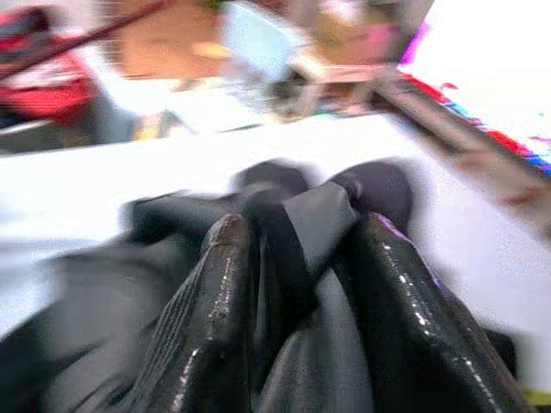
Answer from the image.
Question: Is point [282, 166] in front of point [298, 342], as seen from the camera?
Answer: no

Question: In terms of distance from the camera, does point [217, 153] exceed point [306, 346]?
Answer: yes

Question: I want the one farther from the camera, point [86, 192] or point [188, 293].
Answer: Comparing point [86, 192] with point [188, 293], the object at greater depth is point [86, 192].

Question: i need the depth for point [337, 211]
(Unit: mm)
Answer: In this image, the depth of point [337, 211] is roughly 94 millimeters.

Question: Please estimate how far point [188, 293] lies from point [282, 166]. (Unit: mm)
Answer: As the crow flies, point [188, 293] to point [282, 166] is 97 millimeters.

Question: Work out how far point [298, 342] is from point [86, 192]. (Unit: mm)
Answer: A string stretched from point [298, 342] to point [86, 192] would measure 291 millimeters.

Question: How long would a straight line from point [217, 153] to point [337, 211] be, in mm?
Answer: From point [217, 153] to point [337, 211] it is 342 millimeters.

